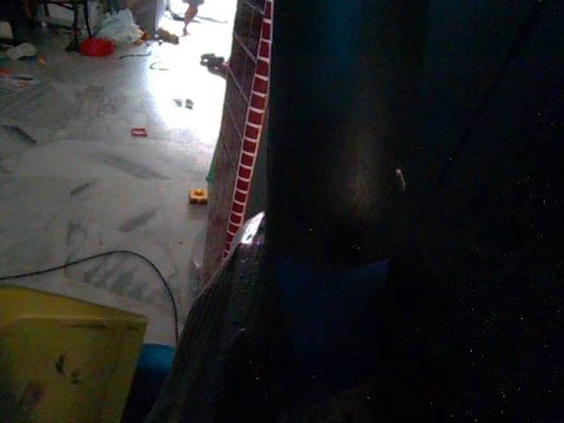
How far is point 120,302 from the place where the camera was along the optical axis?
974mm

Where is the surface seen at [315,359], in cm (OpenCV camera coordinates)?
(0.6, 2.7, 6.5)

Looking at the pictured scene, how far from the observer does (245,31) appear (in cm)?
45.1

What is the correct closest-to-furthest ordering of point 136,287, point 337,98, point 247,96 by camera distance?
point 337,98 < point 247,96 < point 136,287

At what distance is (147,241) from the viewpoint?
1.174 m

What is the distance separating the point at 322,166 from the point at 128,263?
3.762 ft

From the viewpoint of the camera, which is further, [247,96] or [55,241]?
[55,241]

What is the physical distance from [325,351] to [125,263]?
113.6 cm

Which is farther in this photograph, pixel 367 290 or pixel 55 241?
pixel 55 241

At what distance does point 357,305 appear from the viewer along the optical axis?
0.063m

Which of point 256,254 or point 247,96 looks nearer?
point 256,254

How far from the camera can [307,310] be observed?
0.208 ft

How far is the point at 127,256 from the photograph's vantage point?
110.5 centimetres

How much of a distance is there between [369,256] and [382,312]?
1.1 cm

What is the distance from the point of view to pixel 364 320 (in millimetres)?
64

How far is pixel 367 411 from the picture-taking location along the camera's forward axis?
0.064 meters

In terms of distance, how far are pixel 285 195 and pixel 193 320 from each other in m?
0.026

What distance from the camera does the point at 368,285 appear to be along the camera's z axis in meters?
0.063

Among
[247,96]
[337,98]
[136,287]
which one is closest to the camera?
[337,98]

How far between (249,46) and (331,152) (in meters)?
0.418

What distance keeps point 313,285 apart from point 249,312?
1.3cm

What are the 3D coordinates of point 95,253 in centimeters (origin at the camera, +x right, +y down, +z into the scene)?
(-57.1, 13.7, 108.7)

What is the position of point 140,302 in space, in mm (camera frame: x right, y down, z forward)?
(-394, 261, 990)
